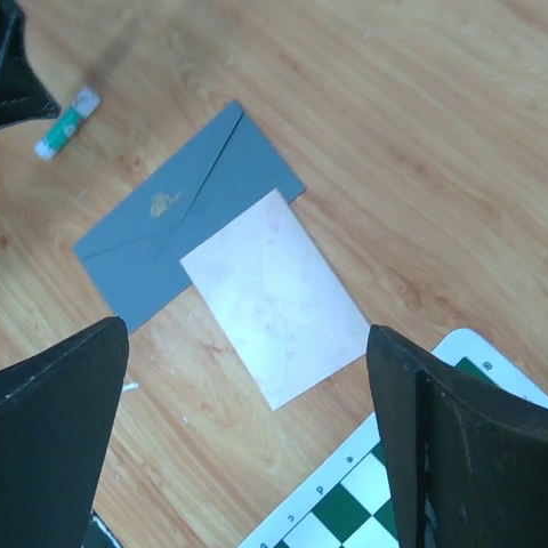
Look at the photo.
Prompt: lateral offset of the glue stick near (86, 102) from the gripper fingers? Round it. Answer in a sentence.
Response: The sideways correction needed to align the end effector with the glue stick near (86, 102) is 7 inches to the left.

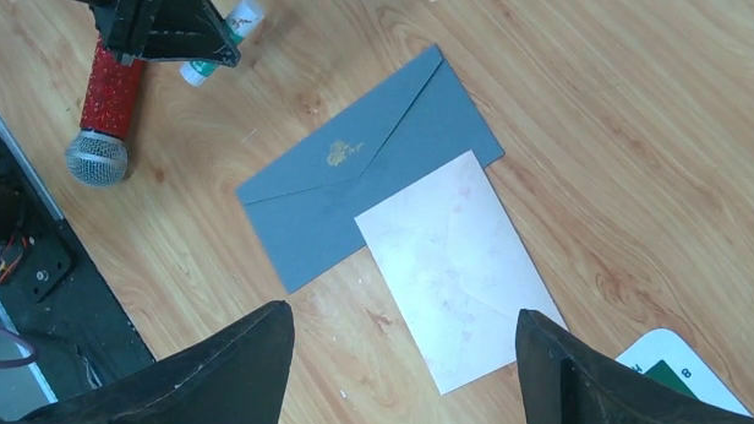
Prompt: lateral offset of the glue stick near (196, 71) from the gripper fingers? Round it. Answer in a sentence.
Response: The sideways correction needed to align the end effector with the glue stick near (196, 71) is 7 inches to the left.

